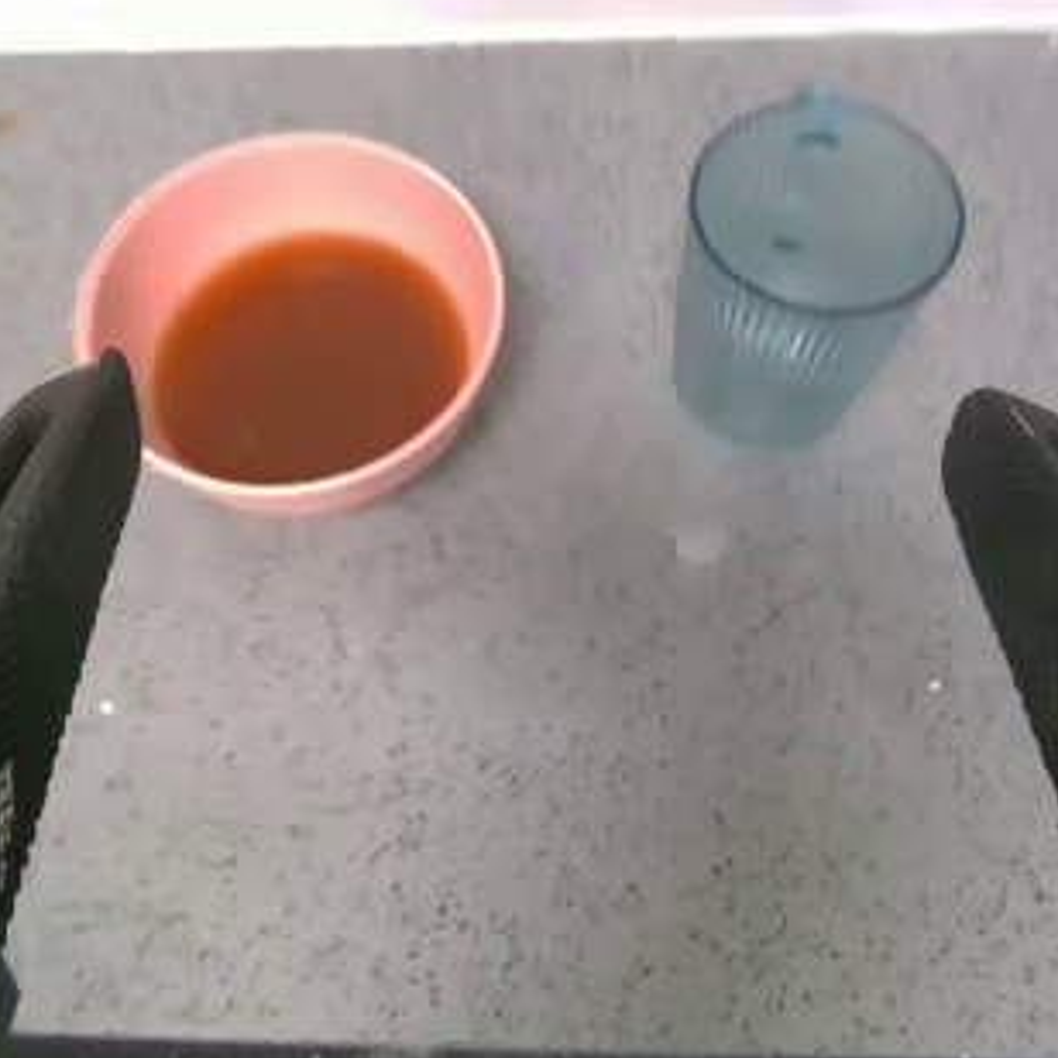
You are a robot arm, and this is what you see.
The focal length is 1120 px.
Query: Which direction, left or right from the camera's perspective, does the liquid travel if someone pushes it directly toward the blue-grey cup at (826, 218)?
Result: Right.
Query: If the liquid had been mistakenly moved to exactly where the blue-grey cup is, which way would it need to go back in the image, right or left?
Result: Left.
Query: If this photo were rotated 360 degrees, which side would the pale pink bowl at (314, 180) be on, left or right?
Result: Left.
